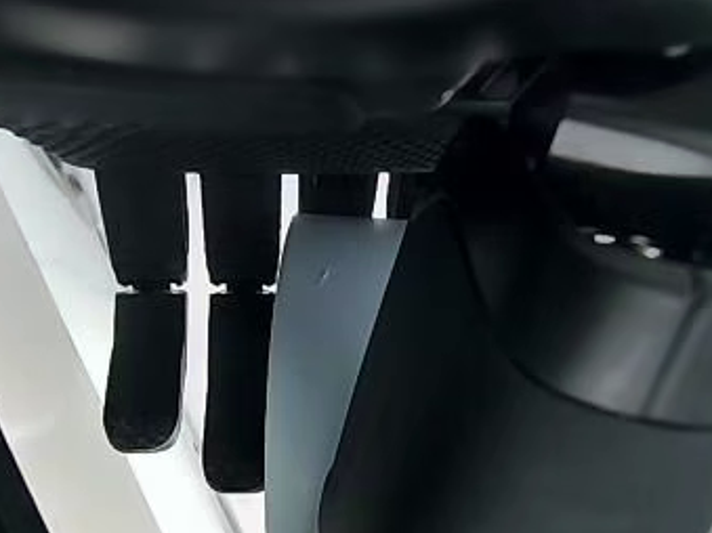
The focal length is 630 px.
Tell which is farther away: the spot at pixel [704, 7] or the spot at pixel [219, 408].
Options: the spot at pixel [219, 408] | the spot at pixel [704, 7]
the spot at pixel [219, 408]
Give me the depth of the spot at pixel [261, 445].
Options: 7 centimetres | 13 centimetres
13 centimetres
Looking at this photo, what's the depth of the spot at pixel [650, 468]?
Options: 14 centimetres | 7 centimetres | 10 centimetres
7 centimetres
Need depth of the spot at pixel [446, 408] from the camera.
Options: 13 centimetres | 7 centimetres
7 centimetres
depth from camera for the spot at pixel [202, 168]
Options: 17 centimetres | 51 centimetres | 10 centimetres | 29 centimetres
10 centimetres
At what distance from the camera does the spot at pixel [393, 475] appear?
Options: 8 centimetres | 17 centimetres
8 centimetres
